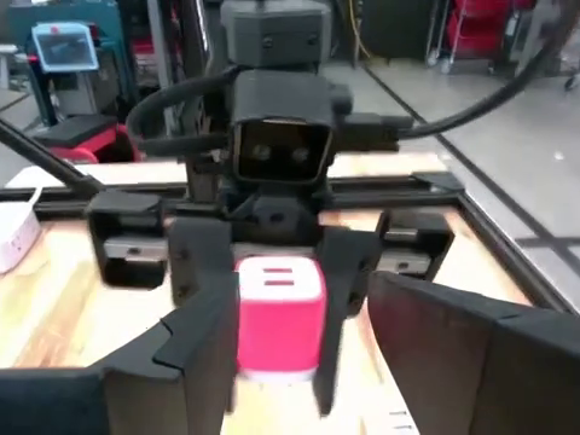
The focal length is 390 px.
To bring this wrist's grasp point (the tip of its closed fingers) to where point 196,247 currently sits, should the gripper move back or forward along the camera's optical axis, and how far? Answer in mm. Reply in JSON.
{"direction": "forward", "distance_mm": 66}

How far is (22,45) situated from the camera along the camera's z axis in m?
2.00

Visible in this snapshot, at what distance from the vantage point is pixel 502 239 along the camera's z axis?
1.636 feet

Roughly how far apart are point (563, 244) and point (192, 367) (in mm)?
2054

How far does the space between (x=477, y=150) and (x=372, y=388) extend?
100.73 inches

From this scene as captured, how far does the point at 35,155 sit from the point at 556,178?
8.276 ft

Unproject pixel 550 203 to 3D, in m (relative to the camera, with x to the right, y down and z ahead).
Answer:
(1.294, -0.069, 2.029)

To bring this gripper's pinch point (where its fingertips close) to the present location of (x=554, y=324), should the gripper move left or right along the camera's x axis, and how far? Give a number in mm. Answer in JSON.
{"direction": "right", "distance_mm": 37}

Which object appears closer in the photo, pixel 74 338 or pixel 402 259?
pixel 402 259

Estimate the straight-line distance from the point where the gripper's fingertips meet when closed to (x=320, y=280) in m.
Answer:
0.03

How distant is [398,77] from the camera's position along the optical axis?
4026 mm

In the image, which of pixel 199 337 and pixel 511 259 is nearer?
pixel 199 337

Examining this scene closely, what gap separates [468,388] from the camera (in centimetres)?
6.5

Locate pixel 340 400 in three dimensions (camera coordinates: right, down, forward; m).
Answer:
(0.041, 0.152, 0.327)

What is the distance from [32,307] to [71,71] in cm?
209.2

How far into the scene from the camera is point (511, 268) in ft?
1.52

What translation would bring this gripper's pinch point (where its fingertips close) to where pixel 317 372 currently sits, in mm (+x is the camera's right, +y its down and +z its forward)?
(7, 40, 40)

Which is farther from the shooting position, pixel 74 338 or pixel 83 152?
pixel 83 152

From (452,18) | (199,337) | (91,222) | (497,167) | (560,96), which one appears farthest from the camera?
(452,18)

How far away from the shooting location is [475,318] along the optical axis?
0.07 m

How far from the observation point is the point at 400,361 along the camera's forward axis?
0.09m

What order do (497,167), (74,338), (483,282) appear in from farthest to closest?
1. (497,167)
2. (483,282)
3. (74,338)

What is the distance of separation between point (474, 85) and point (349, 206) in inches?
150.67

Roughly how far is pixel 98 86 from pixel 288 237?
2.43 m

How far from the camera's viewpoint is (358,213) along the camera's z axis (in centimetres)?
57.2

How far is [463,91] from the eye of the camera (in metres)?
3.66

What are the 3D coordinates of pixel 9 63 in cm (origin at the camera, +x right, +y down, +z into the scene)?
(-170.4, -93.6, 225.7)
